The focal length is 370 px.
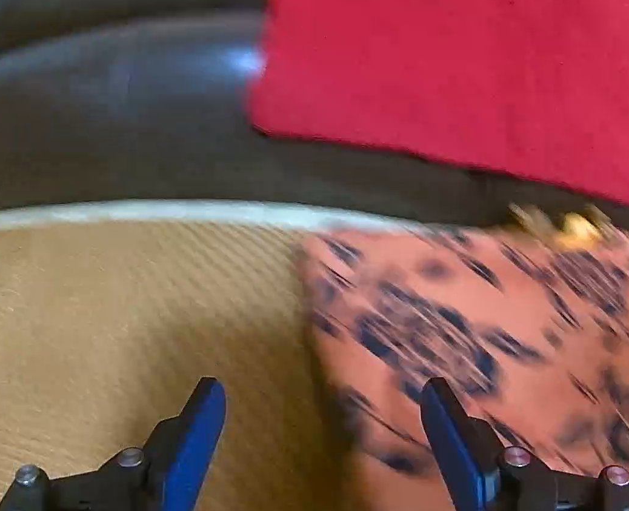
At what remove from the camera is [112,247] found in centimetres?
26.2

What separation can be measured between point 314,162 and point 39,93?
0.955 ft

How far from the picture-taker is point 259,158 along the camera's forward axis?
311 millimetres

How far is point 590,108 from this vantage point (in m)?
0.29

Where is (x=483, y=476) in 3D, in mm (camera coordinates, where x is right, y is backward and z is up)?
(38, -66, -49)

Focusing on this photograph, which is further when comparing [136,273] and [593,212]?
[593,212]

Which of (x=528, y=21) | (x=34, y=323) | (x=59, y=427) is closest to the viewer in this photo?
(x=59, y=427)

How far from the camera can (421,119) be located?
0.981 ft

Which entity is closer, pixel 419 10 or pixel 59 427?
pixel 59 427

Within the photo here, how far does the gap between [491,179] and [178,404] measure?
318 millimetres

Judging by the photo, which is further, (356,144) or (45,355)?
(356,144)

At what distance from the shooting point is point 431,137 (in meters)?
0.30

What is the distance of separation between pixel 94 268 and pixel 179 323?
0.294 feet

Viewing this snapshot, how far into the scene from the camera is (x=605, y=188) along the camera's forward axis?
31.3 centimetres

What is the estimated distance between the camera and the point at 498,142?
0.998 feet

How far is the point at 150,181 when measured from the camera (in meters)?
0.31

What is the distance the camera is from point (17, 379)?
0.17m

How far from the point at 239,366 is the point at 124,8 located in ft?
1.14

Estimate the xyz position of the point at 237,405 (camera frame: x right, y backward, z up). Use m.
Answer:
(-0.041, -0.184, -0.080)

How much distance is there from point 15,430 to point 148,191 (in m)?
0.23

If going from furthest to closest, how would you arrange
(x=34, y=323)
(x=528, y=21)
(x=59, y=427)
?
(x=528, y=21)
(x=34, y=323)
(x=59, y=427)

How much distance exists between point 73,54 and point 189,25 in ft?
0.41

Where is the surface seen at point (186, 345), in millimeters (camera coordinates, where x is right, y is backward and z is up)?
(-75, -206, -52)
